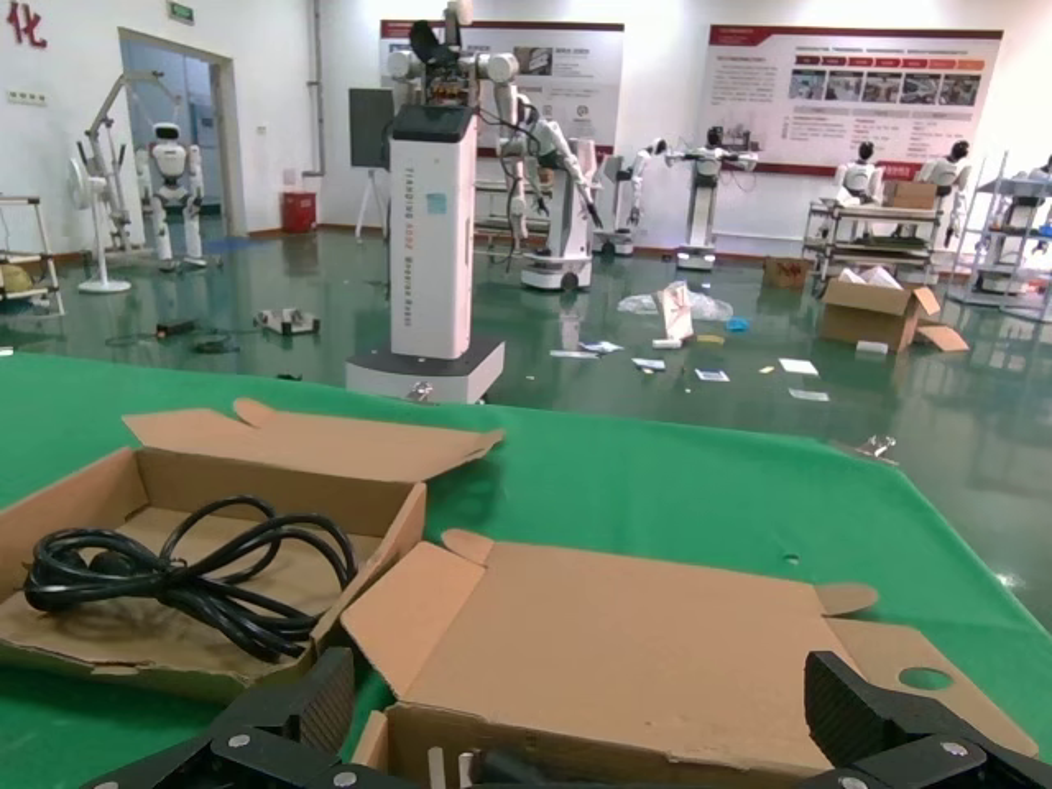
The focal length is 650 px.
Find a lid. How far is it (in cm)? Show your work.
Location: (184, 431)
Edges: (127, 417), (471, 460)
Size in the image = √((471 - 127)² + (460 - 417)²) = 347 px
True size ≈ 30.8 cm
Depth = focal length · true size / size in the image = 650 · 30.8 / 347 = 57.7 cm
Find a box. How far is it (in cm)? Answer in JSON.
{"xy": [355, 472], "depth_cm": 51.5}
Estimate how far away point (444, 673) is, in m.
0.316
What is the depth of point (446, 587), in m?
0.403
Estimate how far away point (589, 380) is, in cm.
343.7
